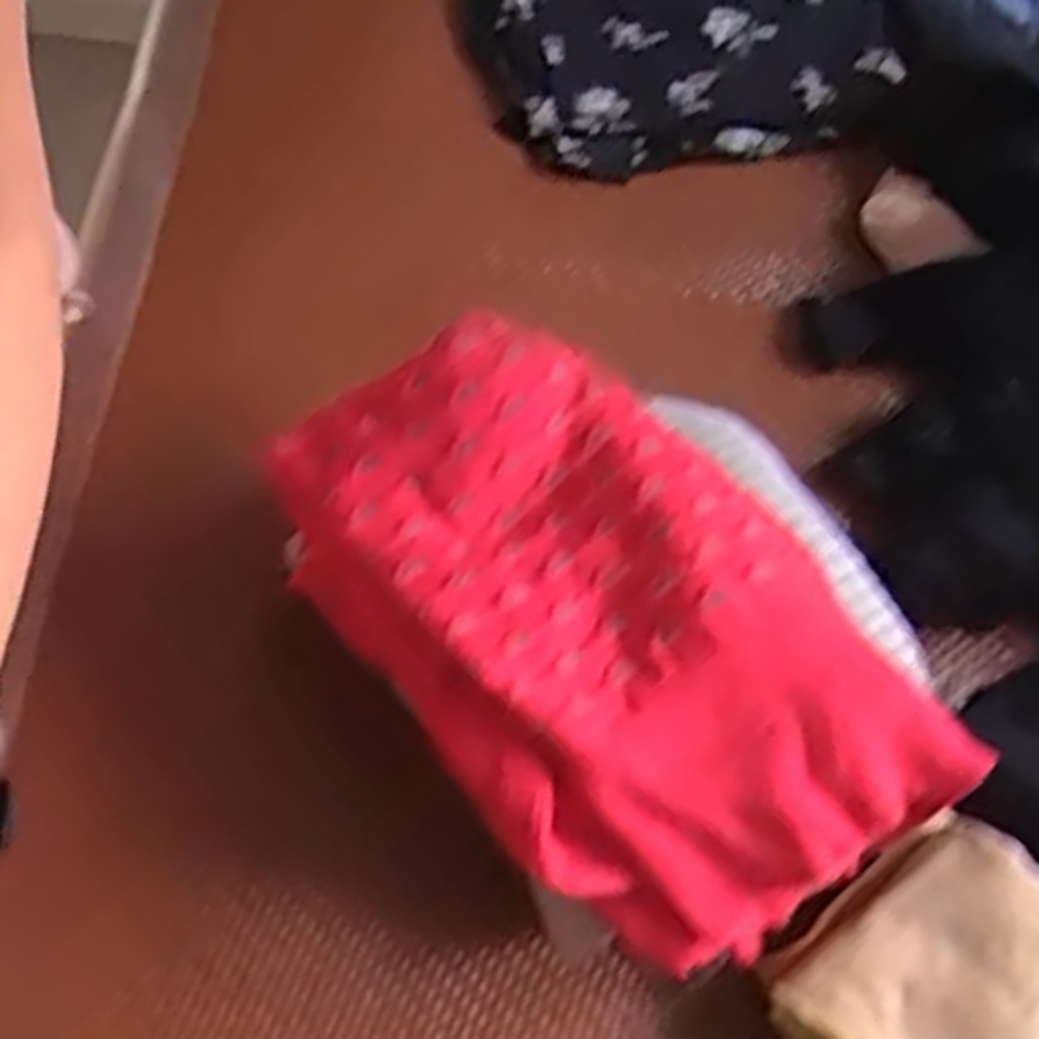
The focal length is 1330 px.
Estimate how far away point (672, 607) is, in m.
0.556
